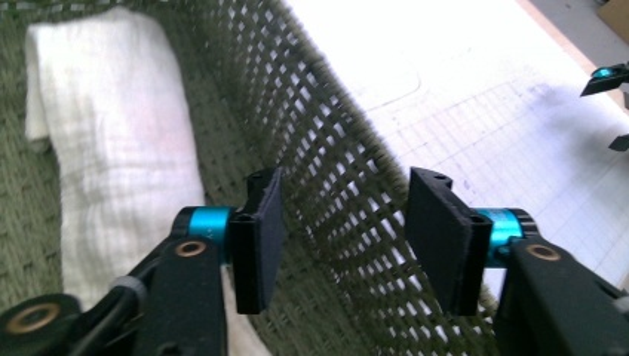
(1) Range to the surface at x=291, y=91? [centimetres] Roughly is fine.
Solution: 18 cm.
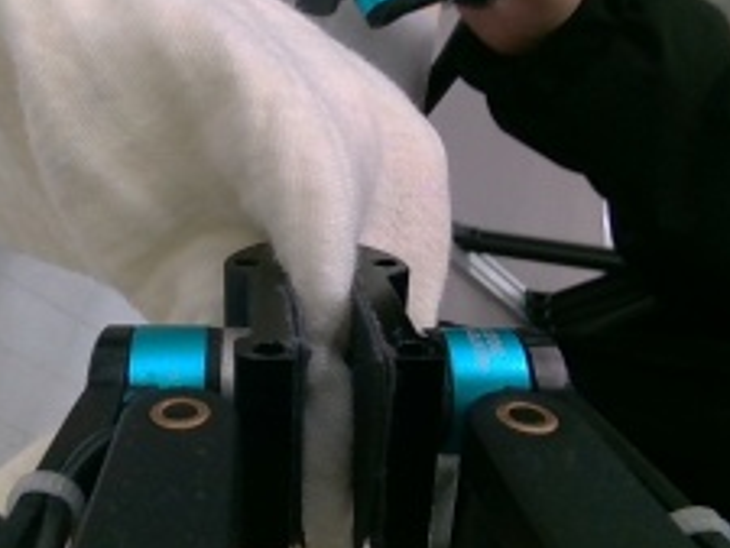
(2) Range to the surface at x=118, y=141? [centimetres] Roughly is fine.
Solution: 9 cm.
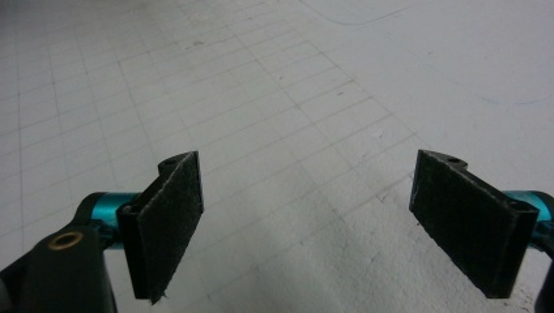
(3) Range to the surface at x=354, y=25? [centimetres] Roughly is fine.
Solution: 25 cm.
